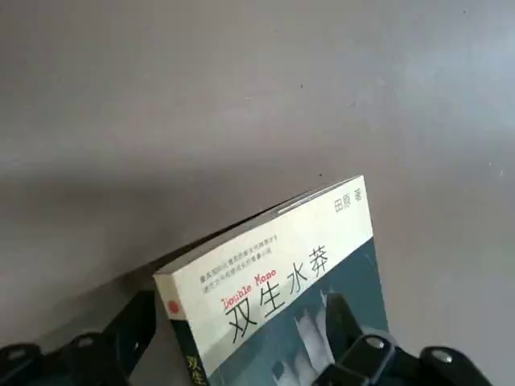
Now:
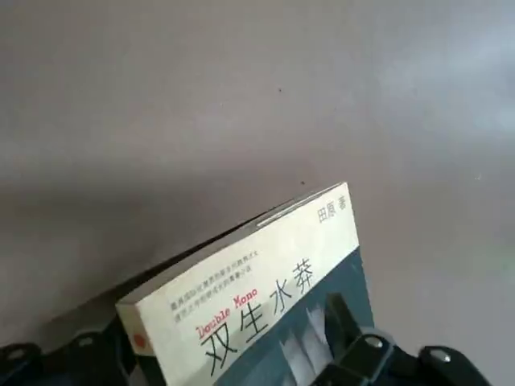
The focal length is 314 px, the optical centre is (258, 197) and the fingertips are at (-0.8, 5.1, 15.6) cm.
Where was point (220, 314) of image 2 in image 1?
[243, 289]
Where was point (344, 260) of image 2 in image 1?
[358, 249]
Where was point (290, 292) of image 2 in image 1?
[305, 275]
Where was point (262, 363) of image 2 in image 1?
[279, 337]
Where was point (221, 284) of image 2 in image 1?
[244, 263]
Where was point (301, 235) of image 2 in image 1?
[318, 223]
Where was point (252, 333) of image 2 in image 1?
[270, 309]
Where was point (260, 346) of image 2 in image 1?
[277, 321]
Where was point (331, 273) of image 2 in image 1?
[345, 260]
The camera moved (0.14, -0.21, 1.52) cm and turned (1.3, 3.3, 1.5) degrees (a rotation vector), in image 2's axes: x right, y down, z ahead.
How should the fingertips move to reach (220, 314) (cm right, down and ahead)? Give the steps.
In image 1: (243, 289)
Lens distortion: small
With the camera's turn undone = (243, 289) rotated by (-1.3, -3.3, -1.5) degrees = (227, 298)
Shift in y = 298 - 314 = -16 px
Pixels from centre = 298 - 197 = 101 px
Depth = (focal length × move down - pixels from centre × move ahead) / shift = (314 × (-0.21) - 101 × 1.52) / (-16) = (-65.94 - 153.52) / (-16) = -219.46 / (-16) = 13.7 cm
Right of the camera = (x - centre x) × depth / focal length = (220 - 258) × 13.7 / 314 = -1.7 cm
Down from the camera = (y - centre y) × depth / focal length = (314 - 197) × 13.7 / 314 = 5.1 cm
From the fingertips = (right, down, depth) - fingertips = (-1.7, 5.1, 13.7) - (-0.8, 5.1, 15.6) = (-0.9, 0.0, -1.9) cm
Between the fingers? yes
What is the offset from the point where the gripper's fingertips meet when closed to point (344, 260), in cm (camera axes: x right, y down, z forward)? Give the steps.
In image 1: (358, 249)
Lens distortion: small
With the camera's turn undone = (358, 249) rotated by (-1.3, -3.3, -1.5) degrees = (340, 253)
Shift in y = 253 - 260 = -7 px, too small to triangulate
Estimated depth ≈ 21.5 cm
Right of the camera = (x - centre x) × depth / focal length = (344 - 258) × 21.5 / 314 = 5.9 cm
Down from the camera = (y - centre y) × depth / focal length = (260 - 197) × 21.5 / 314 = 4.3 cm
From the fingertips = (right, down, depth) - fingertips = (5.9, 4.3, 21.5) - (-0.8, 5.1, 15.6) = (6.7, -0.8, 5.9) cm
Between the fingers? no
